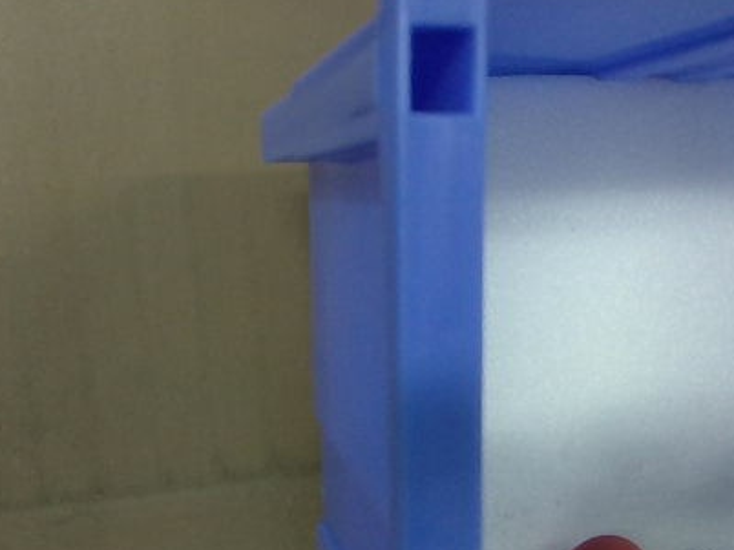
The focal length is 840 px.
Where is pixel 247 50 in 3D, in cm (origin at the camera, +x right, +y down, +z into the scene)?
(-4.1, -7.6, 29.4)

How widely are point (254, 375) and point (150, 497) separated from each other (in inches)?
2.31

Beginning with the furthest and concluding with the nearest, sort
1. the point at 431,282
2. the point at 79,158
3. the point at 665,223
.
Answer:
the point at 79,158 → the point at 665,223 → the point at 431,282

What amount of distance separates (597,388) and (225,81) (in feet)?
0.529

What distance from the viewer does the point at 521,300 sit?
22.0 centimetres

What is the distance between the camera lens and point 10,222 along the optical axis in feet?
0.933

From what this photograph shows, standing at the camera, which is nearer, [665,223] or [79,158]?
[665,223]

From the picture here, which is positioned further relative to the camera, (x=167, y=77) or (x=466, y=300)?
(x=167, y=77)

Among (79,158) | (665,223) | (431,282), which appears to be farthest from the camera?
(79,158)

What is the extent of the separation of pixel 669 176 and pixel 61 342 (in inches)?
8.02

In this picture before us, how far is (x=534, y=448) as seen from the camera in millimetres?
225

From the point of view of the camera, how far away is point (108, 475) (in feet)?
0.987

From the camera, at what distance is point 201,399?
30.5cm

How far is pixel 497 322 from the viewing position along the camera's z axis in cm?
21.8

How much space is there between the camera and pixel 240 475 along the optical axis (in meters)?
0.311

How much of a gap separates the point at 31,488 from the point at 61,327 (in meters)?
0.059

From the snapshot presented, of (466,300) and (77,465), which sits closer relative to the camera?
(466,300)

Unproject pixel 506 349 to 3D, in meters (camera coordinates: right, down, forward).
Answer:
(0.037, 0.020, 0.220)

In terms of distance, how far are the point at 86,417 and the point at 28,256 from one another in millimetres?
59

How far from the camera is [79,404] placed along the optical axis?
0.971ft

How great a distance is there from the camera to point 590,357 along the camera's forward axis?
0.745 feet

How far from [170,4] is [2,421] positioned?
15.3 cm

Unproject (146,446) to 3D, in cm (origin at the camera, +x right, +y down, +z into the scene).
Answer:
(-7.9, 6.2, 30.3)
